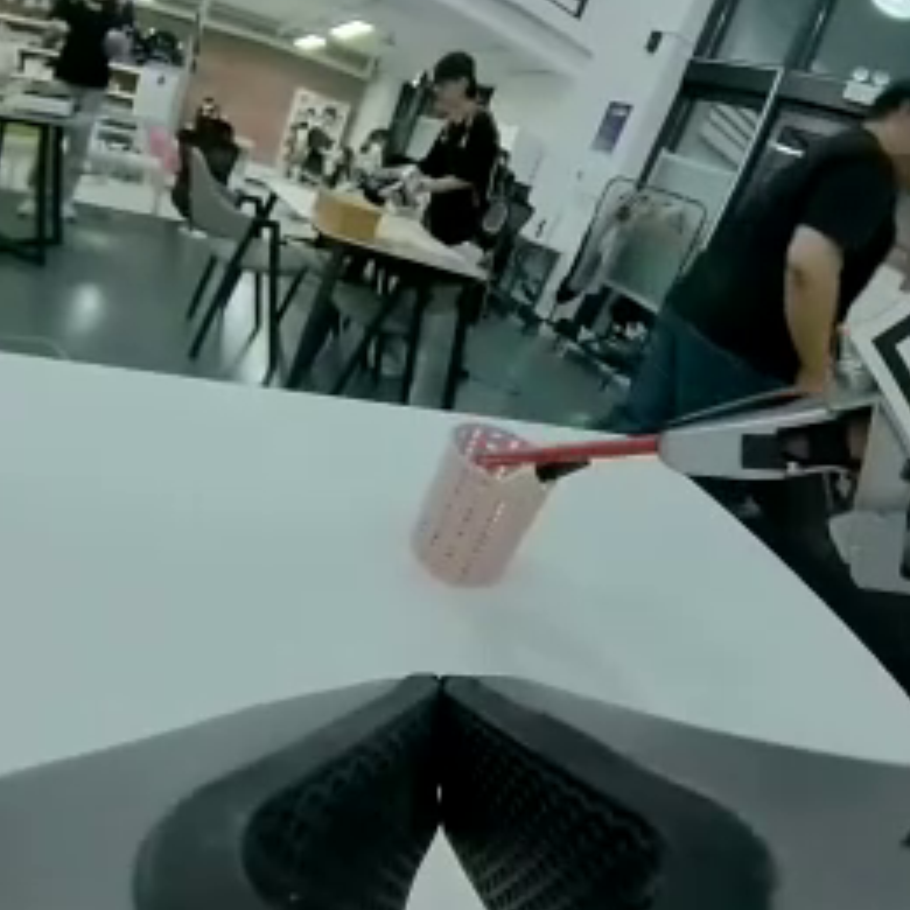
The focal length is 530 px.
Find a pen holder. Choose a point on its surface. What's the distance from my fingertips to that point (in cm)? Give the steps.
Where the fingertips would meet: at (469, 659), depth: about 11.0 cm
Pen holder: at (474, 523), depth: about 38.0 cm
Ahead = object depth - fingertip depth = 38.0 - 11.0 = 27.0 cm
Right of the fingertips: about 2.2 cm
Down from the fingertips: about 2.5 cm
Straight-line distance = sqrt(ahead^2 + right^2 + down^2) = sqrt(27.0^2 + 2.2^2 + 2.5^2) = 27.2 cm
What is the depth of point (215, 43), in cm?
482.7
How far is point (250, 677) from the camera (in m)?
0.27
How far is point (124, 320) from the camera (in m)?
2.15
